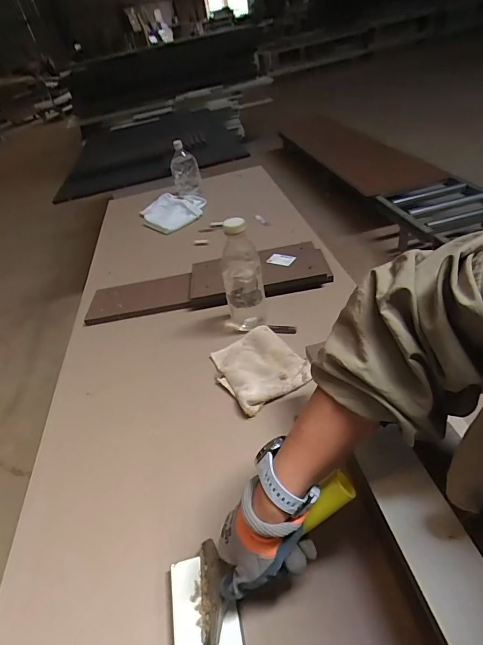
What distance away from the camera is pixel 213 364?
737 mm

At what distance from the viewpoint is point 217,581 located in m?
0.414

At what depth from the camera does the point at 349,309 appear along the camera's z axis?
33.6 centimetres

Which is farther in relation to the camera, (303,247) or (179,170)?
(179,170)

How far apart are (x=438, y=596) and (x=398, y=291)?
0.240 metres

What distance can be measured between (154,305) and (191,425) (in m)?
0.344

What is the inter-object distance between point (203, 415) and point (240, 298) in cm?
23.6

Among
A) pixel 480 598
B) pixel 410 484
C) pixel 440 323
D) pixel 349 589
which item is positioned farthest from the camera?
pixel 349 589

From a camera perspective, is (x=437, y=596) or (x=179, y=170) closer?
(x=437, y=596)

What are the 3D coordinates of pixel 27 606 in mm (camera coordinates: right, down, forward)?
(-270, 358, 492)

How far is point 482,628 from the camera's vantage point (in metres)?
0.286

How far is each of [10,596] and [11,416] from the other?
1.763 m

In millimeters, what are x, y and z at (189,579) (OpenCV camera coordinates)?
(-59, 289, 440)

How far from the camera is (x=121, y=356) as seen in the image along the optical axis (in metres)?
0.803

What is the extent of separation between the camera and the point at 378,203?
257.6 cm

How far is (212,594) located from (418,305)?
1.193ft

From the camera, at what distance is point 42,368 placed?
88.16 inches

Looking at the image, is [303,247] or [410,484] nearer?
[410,484]

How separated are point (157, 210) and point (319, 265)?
0.735 meters

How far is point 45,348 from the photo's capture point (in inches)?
92.04

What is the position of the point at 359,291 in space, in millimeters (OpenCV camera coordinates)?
(98, -26, 325)

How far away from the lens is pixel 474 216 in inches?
96.44

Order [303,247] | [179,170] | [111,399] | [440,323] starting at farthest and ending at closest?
[179,170] → [303,247] → [111,399] → [440,323]
